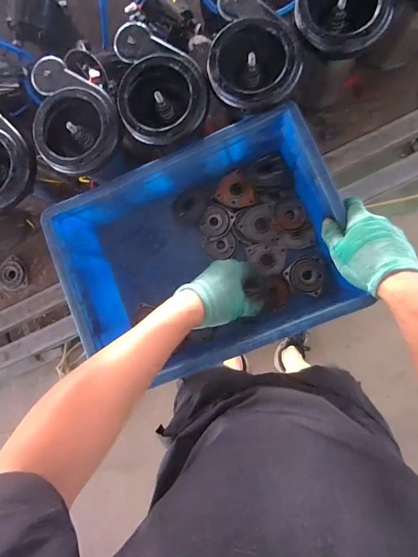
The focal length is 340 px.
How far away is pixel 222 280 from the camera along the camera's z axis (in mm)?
448

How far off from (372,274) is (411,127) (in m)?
0.36

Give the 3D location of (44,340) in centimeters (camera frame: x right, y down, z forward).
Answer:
(-31.5, 11.8, 66.2)

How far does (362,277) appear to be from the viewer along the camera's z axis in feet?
1.30

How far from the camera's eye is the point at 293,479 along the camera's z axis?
0.927 ft

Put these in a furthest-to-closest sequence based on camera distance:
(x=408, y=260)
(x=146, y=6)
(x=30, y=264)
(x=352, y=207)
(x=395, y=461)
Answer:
(x=30, y=264) → (x=146, y=6) → (x=352, y=207) → (x=408, y=260) → (x=395, y=461)

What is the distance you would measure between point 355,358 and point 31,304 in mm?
1015

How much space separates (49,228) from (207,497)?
40.5cm

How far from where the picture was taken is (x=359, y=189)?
23.18 inches

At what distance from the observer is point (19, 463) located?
0.969 ft

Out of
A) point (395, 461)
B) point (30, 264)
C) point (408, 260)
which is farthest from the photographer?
point (30, 264)

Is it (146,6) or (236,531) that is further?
(146,6)

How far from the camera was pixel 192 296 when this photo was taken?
442mm

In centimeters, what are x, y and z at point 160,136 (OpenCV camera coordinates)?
(-6.2, -18.4, 43.3)

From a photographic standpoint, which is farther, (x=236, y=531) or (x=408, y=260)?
(x=408, y=260)

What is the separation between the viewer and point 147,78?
1.494 feet

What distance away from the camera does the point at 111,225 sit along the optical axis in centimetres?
62.3

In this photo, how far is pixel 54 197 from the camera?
2.193 ft

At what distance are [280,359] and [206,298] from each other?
3.060 ft

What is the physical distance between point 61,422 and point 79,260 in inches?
11.32

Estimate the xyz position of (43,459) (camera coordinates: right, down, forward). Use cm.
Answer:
(-14.2, 15.5, 30.2)

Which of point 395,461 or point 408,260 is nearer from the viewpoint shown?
point 395,461

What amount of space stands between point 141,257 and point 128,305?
0.10 meters
